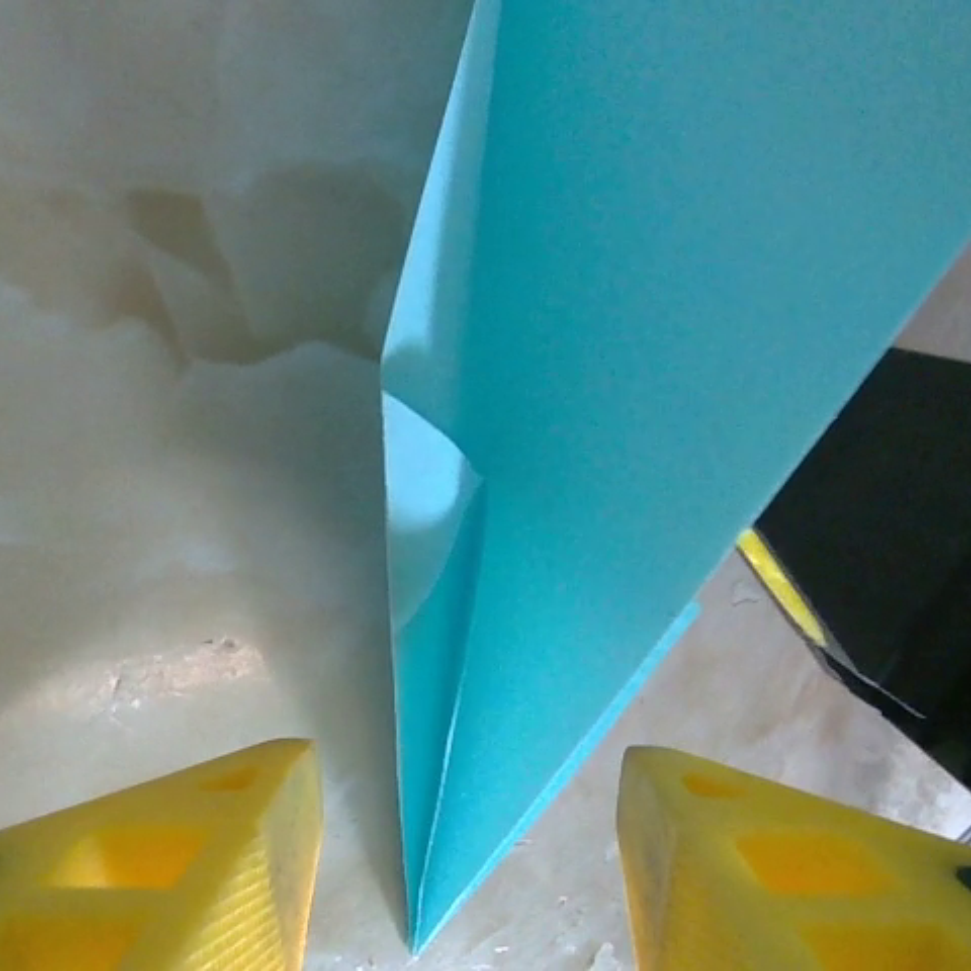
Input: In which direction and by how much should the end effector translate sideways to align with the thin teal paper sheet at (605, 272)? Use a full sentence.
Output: The side-to-side move that centers the gripper on the thin teal paper sheet is 1.9 cm right.
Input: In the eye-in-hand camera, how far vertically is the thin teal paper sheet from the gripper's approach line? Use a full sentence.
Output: Relative to where the jaws point in the wrist view, the thin teal paper sheet is 5.1 cm up.
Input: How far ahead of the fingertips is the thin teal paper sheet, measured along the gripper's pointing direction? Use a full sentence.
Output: Looking down the gripper's axis, the fingertips are behind the thin teal paper sheet by 4.4 cm.
